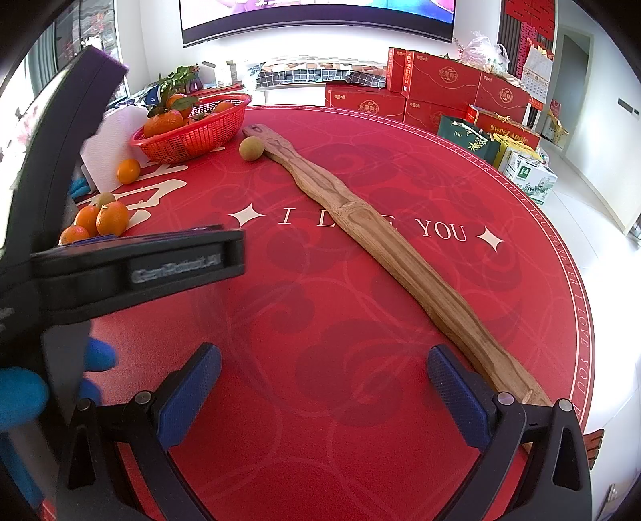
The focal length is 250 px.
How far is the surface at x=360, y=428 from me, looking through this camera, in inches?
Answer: 3.7
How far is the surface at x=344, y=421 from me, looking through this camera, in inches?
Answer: 3.8
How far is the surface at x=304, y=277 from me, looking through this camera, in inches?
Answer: 5.7
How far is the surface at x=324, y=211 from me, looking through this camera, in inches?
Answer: 7.1
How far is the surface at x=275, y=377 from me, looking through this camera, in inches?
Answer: 4.3
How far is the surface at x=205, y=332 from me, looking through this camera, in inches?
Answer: 4.8
